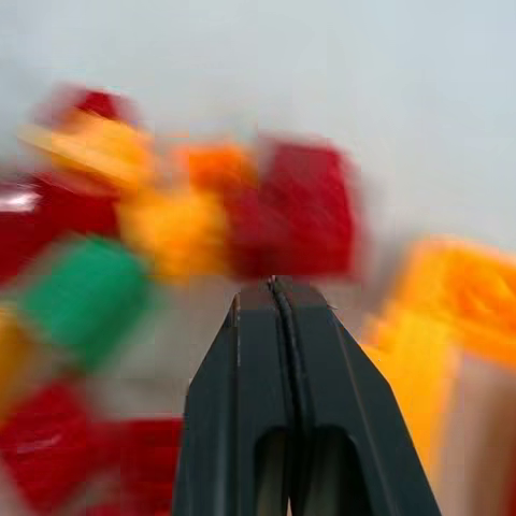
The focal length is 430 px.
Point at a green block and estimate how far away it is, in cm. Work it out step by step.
Location: (85, 302)
Opposite edges: (45, 341), (135, 255)
Size in pixels = sqrt((135 - 45)**2 + (341 - 255)**2) = 124 px
Real size ~ 4.0 cm
Distance from the camera = focal length * real size / size in pixels = 430 * 4.0 / 124 = 13.9 cm
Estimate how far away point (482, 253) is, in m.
0.143
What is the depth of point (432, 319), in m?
0.128
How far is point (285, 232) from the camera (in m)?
0.148
